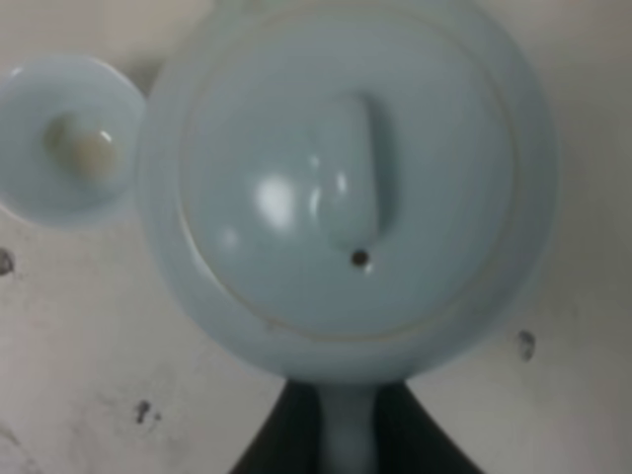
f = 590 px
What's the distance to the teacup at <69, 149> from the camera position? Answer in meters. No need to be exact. roughly 0.23 m
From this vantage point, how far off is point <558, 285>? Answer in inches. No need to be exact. roughly 10 in
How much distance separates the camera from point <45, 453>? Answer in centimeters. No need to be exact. roughly 24 cm
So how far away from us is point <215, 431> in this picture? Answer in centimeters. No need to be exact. roughly 25 cm
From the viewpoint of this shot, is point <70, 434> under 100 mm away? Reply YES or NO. NO
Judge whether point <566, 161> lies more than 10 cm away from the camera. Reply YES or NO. YES
